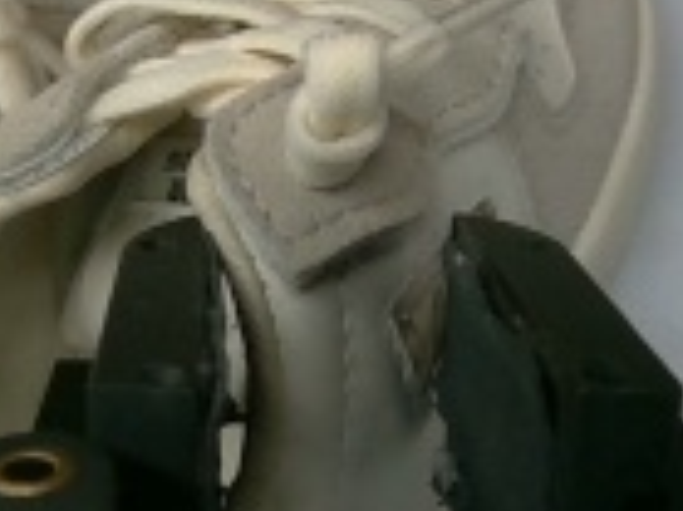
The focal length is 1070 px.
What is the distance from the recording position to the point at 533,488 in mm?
77

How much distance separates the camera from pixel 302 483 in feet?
0.29

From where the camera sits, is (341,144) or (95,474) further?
(341,144)

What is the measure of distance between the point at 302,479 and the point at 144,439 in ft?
0.07

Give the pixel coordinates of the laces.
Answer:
[282, 36]

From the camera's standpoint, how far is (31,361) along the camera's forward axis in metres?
0.11

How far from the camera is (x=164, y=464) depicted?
0.233 ft

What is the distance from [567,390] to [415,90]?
3.9 cm

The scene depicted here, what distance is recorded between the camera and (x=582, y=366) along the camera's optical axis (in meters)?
0.07

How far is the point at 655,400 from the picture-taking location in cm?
7.2

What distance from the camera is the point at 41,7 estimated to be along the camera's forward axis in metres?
0.15

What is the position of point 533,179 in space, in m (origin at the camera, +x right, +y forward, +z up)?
(0.023, 0.135, 0.009)

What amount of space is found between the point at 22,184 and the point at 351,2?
0.132 ft

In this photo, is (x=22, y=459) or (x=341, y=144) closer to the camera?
(x=22, y=459)

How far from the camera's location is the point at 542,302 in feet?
0.28

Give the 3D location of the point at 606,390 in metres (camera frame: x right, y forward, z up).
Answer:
(0.017, 0.072, -0.009)

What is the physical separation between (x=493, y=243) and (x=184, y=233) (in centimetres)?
2.7

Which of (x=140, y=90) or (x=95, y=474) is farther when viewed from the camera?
(x=140, y=90)
